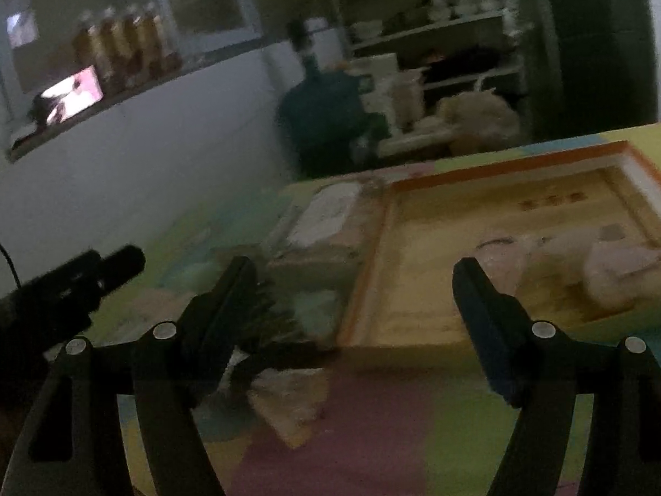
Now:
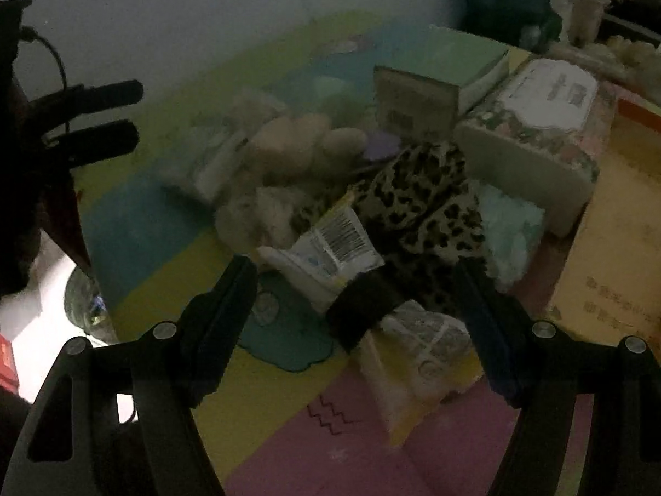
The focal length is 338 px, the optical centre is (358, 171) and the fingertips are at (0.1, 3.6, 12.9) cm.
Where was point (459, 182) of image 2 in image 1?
[270, 299]
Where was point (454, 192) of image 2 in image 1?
[270, 305]
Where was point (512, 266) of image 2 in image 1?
[320, 328]
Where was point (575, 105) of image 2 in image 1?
[337, 216]
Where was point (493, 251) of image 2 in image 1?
[304, 326]
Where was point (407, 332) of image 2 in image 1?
[268, 384]
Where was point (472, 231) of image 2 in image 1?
[288, 320]
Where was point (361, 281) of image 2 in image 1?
[237, 368]
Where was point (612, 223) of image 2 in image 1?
[406, 269]
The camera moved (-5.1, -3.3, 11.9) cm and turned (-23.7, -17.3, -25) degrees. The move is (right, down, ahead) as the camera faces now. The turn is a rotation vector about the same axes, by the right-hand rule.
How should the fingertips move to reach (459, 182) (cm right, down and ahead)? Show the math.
In image 1: (270, 299)
Lens distortion: too large to triangulate
Depth by eye ≈ 15.8 cm
Right of the camera ≈ 4.9 cm
Down from the camera ≈ 0.6 cm
From the fingertips = (right, down, depth) - fingertips = (4.9, 0.6, 15.8) - (0.1, 3.6, 12.9) = (4.8, -3.0, 2.9) cm
Would the fingertips close on that exact spot? no
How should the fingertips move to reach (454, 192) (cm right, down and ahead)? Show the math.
In image 1: (270, 305)
Lens distortion: too large to triangulate
Depth by eye ≈ 15.5 cm
Right of the camera ≈ 4.6 cm
Down from the camera ≈ 1.0 cm
From the fingertips = (right, down, depth) - fingertips = (4.6, 1.0, 15.5) - (0.1, 3.6, 12.9) = (4.5, -2.6, 2.6) cm
Would the fingertips close on that exact spot? no
